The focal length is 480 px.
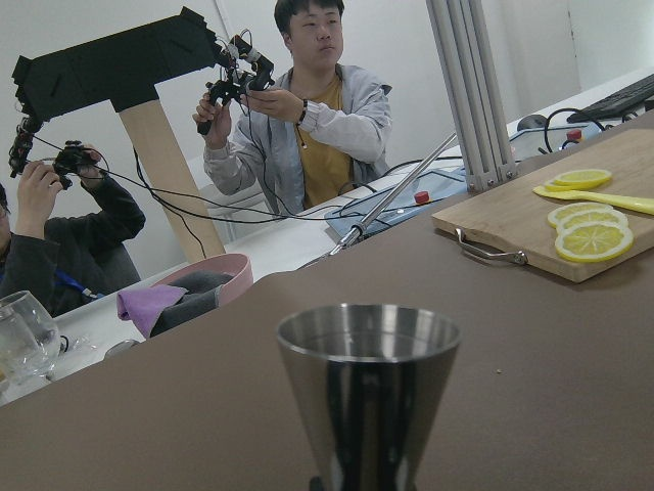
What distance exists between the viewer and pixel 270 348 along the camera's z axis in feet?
1.509

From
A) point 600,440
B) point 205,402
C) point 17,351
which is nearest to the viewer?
point 600,440

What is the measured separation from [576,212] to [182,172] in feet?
2.896

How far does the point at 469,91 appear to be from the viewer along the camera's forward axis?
617 millimetres

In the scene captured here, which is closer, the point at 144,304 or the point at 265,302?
the point at 265,302

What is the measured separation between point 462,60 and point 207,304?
18.23 inches

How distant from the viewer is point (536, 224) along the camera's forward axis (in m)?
0.479

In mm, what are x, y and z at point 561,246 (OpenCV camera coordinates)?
(202, -2, 410)

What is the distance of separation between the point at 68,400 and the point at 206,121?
88.9 cm

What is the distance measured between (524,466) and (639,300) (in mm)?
174

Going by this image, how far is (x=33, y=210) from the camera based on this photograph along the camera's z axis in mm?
1066

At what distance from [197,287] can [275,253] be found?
34.9cm

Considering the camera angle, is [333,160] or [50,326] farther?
[333,160]

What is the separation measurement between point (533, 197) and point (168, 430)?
45.1 centimetres

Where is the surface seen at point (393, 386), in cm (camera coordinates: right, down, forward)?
(1.4, 3.0, 10.2)

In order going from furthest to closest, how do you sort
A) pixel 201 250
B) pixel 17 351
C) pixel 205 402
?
pixel 201 250, pixel 17 351, pixel 205 402

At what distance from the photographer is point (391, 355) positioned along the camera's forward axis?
13.8cm

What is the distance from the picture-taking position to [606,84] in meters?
1.590

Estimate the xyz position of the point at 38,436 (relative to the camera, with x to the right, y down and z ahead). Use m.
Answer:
(-0.275, 0.178, 0.449)

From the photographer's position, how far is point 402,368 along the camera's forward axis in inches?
3.94

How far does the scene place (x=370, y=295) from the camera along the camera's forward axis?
0.496 metres

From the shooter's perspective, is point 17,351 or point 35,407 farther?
point 17,351

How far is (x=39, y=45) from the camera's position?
6.576 ft
